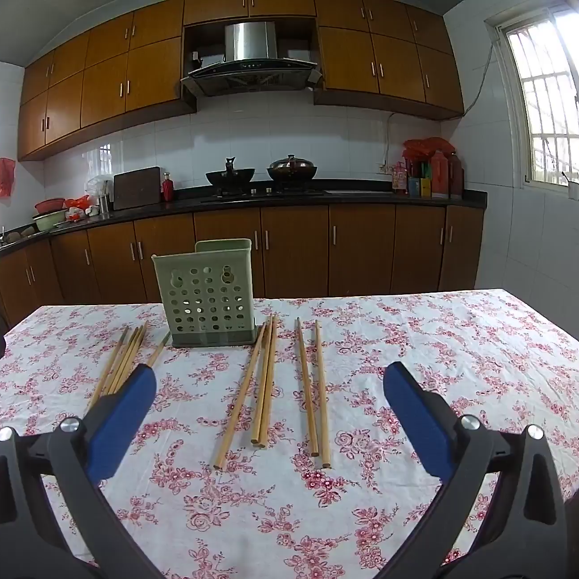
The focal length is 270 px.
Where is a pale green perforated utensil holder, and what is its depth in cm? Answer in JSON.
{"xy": [206, 286], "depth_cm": 34.2}
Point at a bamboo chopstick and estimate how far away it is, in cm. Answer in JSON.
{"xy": [218, 463], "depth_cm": 19.7}
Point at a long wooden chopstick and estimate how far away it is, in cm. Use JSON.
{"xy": [268, 330], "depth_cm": 41.2}
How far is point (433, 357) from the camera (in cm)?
31.6
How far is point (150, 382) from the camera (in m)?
0.10
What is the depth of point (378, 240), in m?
1.45
